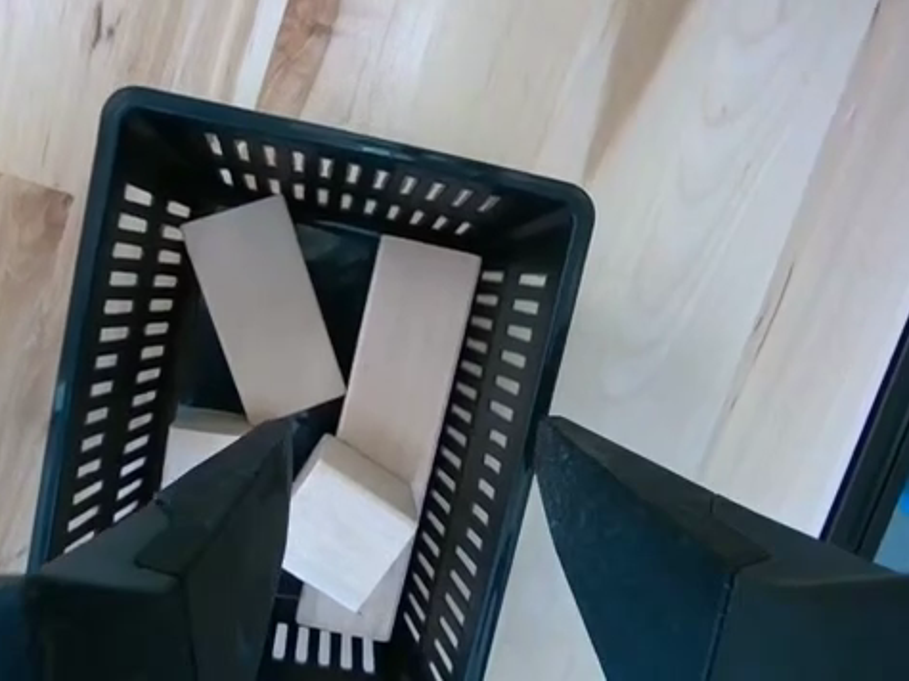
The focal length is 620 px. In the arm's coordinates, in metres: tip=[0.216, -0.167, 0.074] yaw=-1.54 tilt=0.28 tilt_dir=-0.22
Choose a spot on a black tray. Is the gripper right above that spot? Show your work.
Black tray: pixel (534, 280)
Where the gripper would land: (384, 386)
Error right in the image ≈ 0.035 m
Error up in the image ≈ 0.031 m
Image right, in the arm's axes = (cos(yaw), sin(yaw)) = (cos(-1.54), sin(-1.54)) = (0.031, -1.000)
Image up, in the arm's axes = (-sin(yaw), cos(yaw)) = (1.000, 0.031)
Move = error right × image right + error up × image up = 0.035 × (0.031, -1.000) + 0.031 × (1.000, 0.031) = (0.032, -0.034) m
Target = tip + move = (0.216, -0.167) + (0.032, -0.034) = (0.248, -0.201) m
Distance to move = √(0.032² + (-0.034)²) = 0.047 m
Lined up (within 0.02 m)? 0.047 ≥ 0.02, so no
